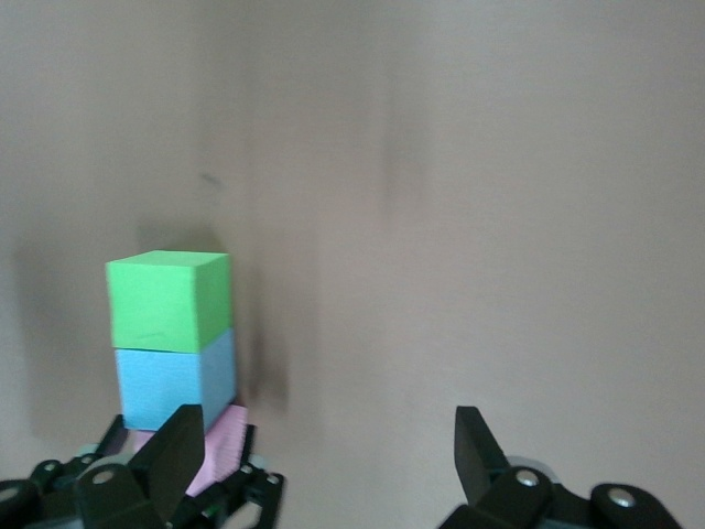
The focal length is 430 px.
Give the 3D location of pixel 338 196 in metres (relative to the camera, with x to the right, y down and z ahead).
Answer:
(-0.013, -0.054, 0.316)

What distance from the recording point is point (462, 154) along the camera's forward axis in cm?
30.1

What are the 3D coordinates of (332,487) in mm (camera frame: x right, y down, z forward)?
(-20, 185, 360)

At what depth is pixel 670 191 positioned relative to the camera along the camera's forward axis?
0.291 meters

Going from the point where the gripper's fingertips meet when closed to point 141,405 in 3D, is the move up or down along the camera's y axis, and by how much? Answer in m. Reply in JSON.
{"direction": "down", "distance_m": 0.033}

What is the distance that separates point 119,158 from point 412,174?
0.740 ft

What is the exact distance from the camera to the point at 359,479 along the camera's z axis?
1.169ft

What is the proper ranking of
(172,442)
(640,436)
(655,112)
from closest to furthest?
(172,442), (655,112), (640,436)

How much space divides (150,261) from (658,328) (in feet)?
1.192

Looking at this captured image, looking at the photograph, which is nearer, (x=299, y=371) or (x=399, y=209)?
(x=399, y=209)

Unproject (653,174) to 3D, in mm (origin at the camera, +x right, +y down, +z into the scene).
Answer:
(204, -65, 290)

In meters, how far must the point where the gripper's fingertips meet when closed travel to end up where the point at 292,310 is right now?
0.178

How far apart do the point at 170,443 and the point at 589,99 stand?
314mm

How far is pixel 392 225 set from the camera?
1.034ft

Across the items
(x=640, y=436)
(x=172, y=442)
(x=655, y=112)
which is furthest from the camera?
(x=640, y=436)

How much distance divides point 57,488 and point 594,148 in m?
0.408

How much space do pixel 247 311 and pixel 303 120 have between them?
15.2 centimetres

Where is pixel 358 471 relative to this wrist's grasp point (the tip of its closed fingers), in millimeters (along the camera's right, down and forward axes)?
(12, 106, 191)

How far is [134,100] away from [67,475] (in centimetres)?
26.2

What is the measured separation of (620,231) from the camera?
299 millimetres

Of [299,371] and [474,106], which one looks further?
[299,371]

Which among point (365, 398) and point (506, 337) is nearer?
point (506, 337)

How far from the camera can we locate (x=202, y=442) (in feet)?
0.496

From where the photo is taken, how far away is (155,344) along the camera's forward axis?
288mm

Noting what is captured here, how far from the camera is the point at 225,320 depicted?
0.328 meters

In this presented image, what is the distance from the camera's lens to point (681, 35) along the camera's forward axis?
10.78 inches

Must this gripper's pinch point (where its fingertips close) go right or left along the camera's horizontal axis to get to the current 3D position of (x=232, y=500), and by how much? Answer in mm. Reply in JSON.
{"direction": "left", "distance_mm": 64}
